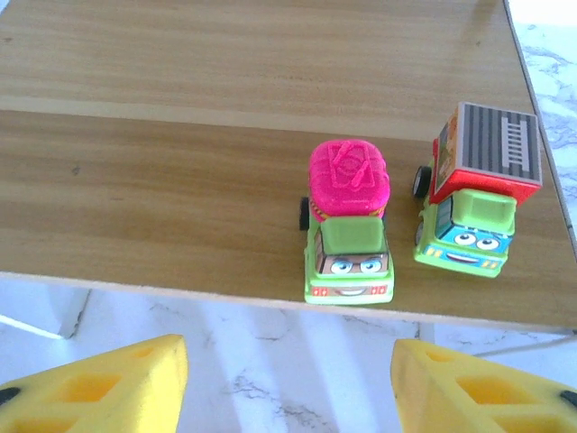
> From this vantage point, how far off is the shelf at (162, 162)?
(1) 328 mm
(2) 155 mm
2
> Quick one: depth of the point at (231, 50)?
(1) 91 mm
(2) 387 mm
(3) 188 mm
3
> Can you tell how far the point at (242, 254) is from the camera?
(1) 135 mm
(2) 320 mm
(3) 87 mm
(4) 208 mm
1
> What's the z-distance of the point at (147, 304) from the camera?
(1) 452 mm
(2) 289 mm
2
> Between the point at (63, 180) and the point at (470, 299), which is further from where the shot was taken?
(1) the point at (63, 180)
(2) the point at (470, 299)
1
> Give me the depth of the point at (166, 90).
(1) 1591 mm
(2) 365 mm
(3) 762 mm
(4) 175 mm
4
